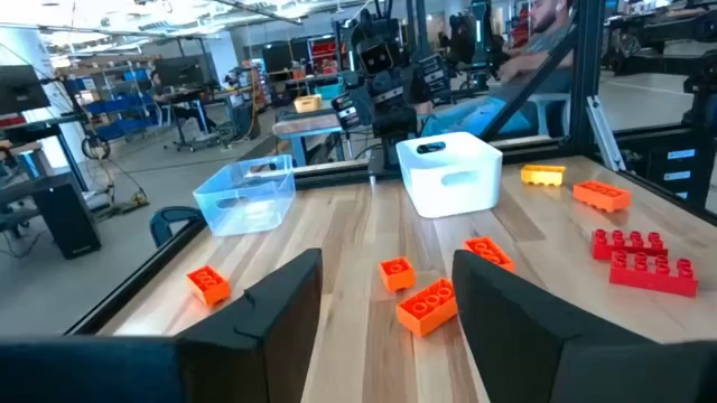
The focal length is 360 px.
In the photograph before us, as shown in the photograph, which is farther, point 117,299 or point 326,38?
point 326,38

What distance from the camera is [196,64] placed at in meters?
4.370

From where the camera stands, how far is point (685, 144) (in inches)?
27.47

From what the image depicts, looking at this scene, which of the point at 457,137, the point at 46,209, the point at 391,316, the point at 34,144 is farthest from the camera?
the point at 34,144

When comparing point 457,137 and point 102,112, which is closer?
point 457,137

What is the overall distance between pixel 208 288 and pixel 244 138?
4406mm

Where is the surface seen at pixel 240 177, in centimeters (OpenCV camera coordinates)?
(-24.9, -5.7, 74.6)

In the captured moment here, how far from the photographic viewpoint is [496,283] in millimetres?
82

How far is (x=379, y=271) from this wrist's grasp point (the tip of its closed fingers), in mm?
346

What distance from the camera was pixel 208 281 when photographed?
44.6 centimetres

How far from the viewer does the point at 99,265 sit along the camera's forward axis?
253.3 centimetres

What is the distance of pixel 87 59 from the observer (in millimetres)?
4102

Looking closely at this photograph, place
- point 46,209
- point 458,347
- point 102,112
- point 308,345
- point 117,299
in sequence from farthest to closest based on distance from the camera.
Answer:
point 102,112 → point 46,209 → point 117,299 → point 458,347 → point 308,345

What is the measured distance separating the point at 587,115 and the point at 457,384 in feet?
2.028

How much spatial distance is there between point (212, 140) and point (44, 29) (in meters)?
2.005

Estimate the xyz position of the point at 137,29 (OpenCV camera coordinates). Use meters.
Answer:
(-2.604, -2.039, 4.171)

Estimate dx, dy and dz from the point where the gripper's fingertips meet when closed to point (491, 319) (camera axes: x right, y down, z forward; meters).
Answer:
(0.020, 0.007, -0.027)

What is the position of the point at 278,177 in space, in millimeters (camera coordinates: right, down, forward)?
(-168, -56, 738)

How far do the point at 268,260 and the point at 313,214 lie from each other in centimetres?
15.2

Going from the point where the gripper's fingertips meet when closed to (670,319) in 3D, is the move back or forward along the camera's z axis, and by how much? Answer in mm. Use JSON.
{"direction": "forward", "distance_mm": 201}

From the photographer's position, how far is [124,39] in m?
4.225

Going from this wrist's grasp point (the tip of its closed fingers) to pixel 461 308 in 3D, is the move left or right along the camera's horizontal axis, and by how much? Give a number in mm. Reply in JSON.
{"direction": "right", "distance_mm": 17}

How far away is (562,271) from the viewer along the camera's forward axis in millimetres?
394

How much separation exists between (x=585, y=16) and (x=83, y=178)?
4.621 meters

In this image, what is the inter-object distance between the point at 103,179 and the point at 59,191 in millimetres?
1347

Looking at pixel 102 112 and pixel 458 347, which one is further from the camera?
pixel 102 112

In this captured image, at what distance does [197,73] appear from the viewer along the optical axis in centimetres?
440.0
